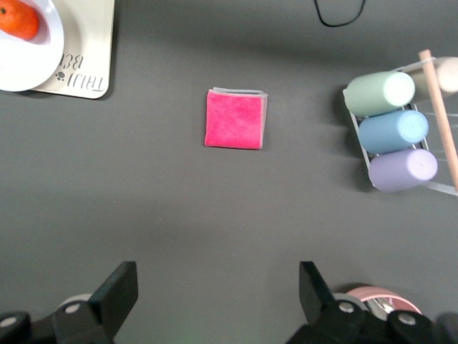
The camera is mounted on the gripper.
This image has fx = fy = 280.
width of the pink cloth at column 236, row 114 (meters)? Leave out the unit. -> 0.118
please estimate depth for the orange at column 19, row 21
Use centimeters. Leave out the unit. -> 52.4
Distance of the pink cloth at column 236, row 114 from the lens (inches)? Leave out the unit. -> 22.5
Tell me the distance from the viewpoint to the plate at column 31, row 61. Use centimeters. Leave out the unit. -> 58.0
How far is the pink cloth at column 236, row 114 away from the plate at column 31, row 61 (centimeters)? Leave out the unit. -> 44.9
